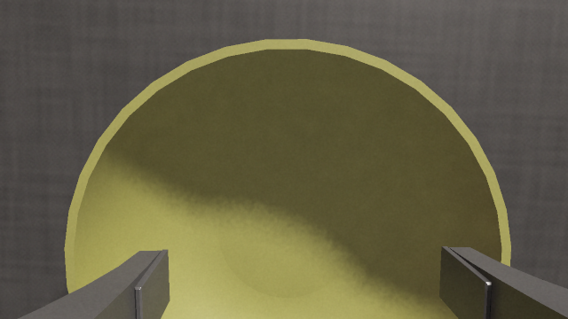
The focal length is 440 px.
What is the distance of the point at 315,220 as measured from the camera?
184 millimetres

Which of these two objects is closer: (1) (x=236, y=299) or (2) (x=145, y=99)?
(2) (x=145, y=99)

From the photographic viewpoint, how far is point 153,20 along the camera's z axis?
179 mm

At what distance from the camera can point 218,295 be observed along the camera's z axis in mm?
187

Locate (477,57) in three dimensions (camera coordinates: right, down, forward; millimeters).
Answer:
(79, -42, 180)

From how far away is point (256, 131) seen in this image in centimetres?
17.7

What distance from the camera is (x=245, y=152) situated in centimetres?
18.1

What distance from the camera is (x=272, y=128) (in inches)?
6.95

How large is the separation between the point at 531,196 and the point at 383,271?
0.070m

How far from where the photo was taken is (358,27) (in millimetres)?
179

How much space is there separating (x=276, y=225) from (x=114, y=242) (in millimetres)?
63

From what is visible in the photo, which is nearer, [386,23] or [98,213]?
[98,213]

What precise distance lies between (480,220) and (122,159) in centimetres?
12.4

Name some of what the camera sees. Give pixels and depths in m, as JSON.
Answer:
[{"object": "bowl", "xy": [287, 187], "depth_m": 0.183}]

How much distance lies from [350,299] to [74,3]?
0.166m

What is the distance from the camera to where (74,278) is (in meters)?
0.146

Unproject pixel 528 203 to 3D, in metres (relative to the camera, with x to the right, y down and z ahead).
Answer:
(0.103, 0.019, 0.187)

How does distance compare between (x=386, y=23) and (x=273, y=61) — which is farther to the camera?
(x=386, y=23)
